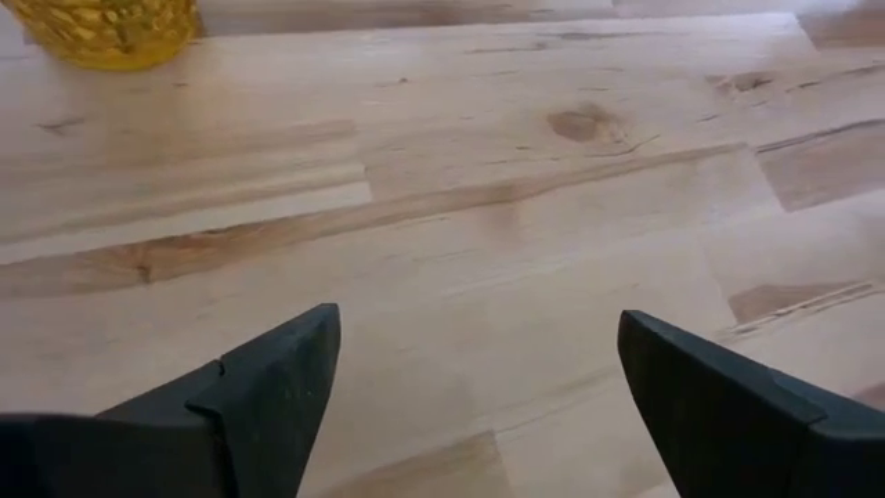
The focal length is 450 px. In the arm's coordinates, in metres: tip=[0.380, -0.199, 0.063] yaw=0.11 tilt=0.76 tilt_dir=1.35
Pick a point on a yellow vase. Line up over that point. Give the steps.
Yellow vase: at (103, 25)
Spot straight below the gripper: (427, 360)
Offset right in the picture ≈ -0.122 m
Offset up in the picture ≈ 0.108 m
Picture right, in the arm's axes = (cos(yaw), sin(yaw)) = (cos(0.11), sin(0.11)) = (0.994, 0.110)
Picture up, in the arm's axes = (-sin(yaw), cos(yaw)) = (-0.110, 0.994)
Move = offset right × picture right + offset up × picture up = -0.122 × (0.994, 0.110) + 0.108 × (-0.110, 0.994) = (-0.133, 0.094) m
New position = tip + move = (0.380, -0.199) + (-0.133, 0.094) = (0.247, -0.105) m
Length of the move = √((-0.133)² + 0.094²) = 0.163 m
Lined up to begin with (within 0.02 m)? 0.163 ≥ 0.02, so no
